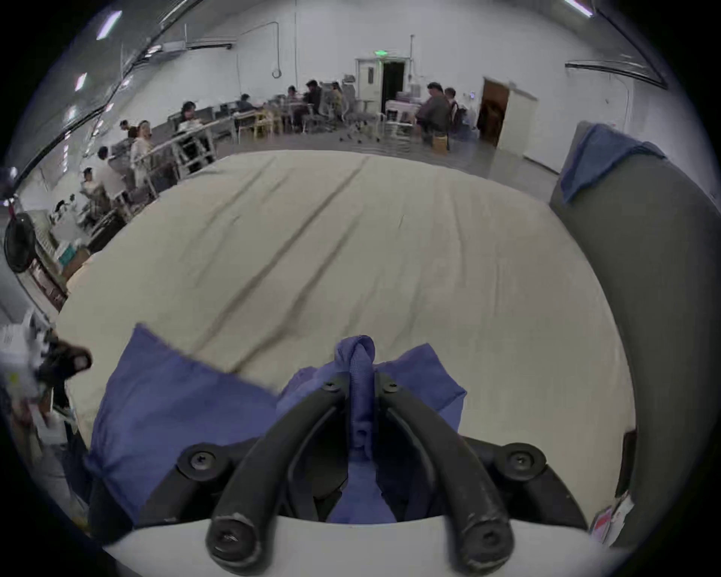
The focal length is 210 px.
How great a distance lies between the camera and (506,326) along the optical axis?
323mm

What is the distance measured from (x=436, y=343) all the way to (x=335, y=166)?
775mm

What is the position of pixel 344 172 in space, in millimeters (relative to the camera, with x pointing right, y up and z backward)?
(-59, 433, -724)

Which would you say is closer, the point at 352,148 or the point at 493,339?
the point at 493,339

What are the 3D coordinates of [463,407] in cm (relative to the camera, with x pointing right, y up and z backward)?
(14.2, -16.3, -24.1)

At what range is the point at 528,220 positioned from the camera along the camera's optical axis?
59.1 cm

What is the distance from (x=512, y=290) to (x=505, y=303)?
0.051 meters

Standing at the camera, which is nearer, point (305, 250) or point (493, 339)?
point (493, 339)

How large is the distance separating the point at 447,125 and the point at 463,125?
1.845 metres

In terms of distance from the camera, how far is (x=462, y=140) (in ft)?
13.219

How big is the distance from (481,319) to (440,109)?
3912mm

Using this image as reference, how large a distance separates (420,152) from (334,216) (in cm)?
326.5

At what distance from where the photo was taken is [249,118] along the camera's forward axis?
3.447m

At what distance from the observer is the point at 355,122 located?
288.4 centimetres

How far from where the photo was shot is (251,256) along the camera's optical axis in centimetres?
42.1

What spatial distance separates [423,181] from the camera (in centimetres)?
70.7

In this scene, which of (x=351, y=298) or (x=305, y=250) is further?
(x=305, y=250)

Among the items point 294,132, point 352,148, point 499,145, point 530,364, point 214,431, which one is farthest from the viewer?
point 499,145

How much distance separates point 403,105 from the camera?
231.3 centimetres

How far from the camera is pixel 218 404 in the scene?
0.195m

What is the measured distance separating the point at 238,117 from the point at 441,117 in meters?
4.366

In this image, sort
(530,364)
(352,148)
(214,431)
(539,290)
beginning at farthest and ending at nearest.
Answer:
(352,148) > (539,290) > (530,364) > (214,431)

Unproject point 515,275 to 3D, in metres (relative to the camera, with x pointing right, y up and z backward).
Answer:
(0.353, 0.029, -0.406)
